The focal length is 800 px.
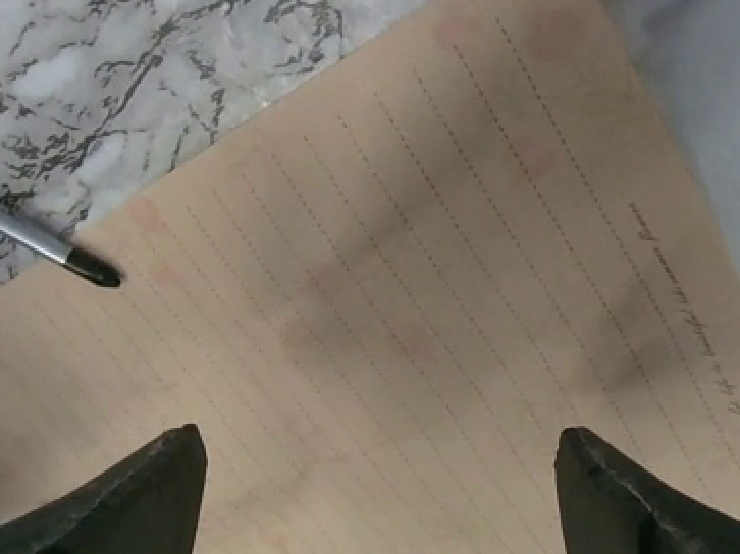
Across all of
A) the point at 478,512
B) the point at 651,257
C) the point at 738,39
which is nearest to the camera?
the point at 738,39

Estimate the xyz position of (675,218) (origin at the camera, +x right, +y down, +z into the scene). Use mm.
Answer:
(54, -10, 139)

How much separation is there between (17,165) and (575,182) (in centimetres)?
11.7

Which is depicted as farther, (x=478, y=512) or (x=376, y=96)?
(x=478, y=512)

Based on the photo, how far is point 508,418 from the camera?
0.17 metres

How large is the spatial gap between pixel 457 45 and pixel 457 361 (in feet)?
0.21

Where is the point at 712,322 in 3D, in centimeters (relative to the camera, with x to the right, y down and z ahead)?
(6.4, 0.9, 14.7)

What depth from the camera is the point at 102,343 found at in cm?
19.6

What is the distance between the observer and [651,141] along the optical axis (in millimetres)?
134

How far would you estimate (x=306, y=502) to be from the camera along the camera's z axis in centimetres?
20.4

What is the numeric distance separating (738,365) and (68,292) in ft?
0.49

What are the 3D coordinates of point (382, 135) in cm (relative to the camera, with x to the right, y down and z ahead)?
(0.2, -2.6, 14.8)

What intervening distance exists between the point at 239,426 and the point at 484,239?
8.2 centimetres

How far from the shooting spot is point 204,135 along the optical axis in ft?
0.52

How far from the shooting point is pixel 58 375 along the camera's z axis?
0.21 m

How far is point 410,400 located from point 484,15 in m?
0.08

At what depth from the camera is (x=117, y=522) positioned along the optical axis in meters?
0.10

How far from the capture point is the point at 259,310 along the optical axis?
0.579ft

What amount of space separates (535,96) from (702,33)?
0.090 feet

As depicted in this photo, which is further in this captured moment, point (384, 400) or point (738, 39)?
point (384, 400)

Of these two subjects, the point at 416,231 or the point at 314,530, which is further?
the point at 314,530

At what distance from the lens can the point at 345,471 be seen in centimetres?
19.4

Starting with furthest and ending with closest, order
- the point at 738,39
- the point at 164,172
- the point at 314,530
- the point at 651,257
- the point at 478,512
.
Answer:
the point at 314,530
the point at 478,512
the point at 164,172
the point at 651,257
the point at 738,39
